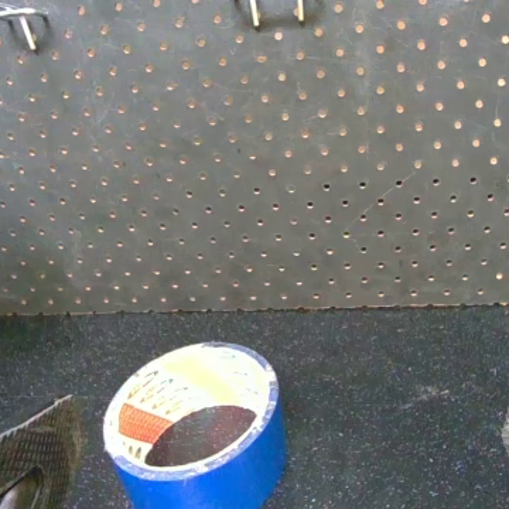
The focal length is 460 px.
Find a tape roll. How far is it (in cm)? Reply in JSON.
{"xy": [192, 419], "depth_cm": 28.9}
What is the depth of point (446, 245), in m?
0.341
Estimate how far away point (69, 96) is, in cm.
31.9
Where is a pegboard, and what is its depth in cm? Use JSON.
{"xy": [416, 153], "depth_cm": 31.2}
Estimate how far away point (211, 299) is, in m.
0.385
